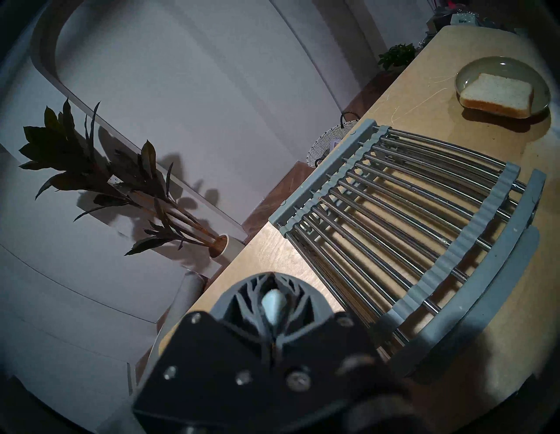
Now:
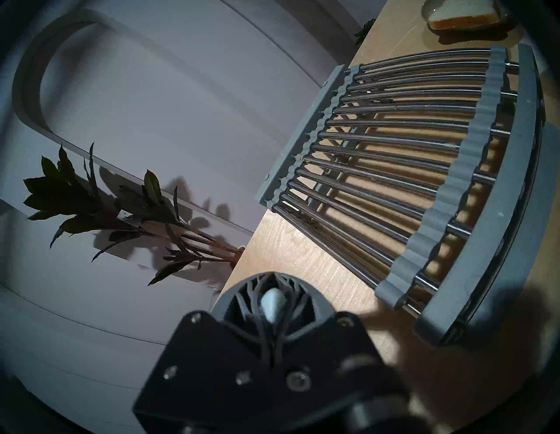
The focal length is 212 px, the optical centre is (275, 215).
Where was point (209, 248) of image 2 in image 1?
[191, 230]
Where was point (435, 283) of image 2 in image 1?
[406, 339]
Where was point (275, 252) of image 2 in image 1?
[272, 264]
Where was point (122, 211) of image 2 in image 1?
[113, 176]
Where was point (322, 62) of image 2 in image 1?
[342, 76]
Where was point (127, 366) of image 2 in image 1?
[87, 329]
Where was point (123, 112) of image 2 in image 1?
[136, 76]
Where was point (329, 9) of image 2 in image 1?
[362, 25]
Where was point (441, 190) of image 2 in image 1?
[427, 274]
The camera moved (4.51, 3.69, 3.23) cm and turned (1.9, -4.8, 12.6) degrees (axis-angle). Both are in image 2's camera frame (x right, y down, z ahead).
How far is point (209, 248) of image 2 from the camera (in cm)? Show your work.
Match in image 1: (191, 230)
Lens distortion: small
Without the rotation = (191, 230) rotated by (-1.9, 4.8, -12.6) degrees = (216, 252)
Parallax in x = 216 − 209 = 7 px, too small to triangulate
Depth ≈ 152.2 cm
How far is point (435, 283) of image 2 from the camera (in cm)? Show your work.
Match in image 1: (406, 339)
Lens distortion: too large to triangulate
Depth ≈ 9.7 cm
